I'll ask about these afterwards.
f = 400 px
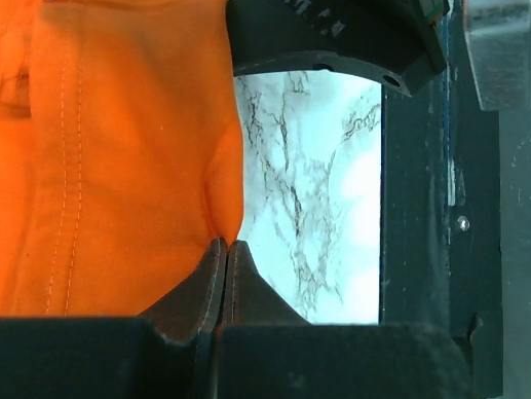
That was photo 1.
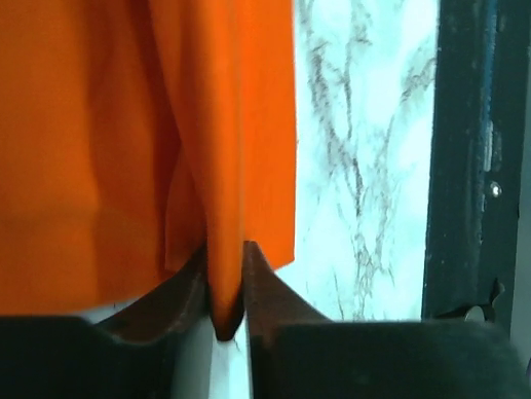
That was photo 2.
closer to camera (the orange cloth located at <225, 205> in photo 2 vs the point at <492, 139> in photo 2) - the orange cloth located at <225, 205> in photo 2
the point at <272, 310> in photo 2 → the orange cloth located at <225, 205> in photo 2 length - 1.7 inches
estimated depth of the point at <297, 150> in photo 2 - 7.3 inches
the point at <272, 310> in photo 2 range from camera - 3.3 inches
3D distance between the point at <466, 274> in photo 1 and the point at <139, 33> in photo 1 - 11.2 inches
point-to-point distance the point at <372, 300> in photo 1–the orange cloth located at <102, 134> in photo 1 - 7.9 inches
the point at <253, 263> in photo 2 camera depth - 4.7 inches
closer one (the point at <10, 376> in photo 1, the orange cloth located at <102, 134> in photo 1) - the point at <10, 376> in photo 1
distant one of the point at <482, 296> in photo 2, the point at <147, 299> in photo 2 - the point at <482, 296> in photo 2
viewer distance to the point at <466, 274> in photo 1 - 12.4 inches
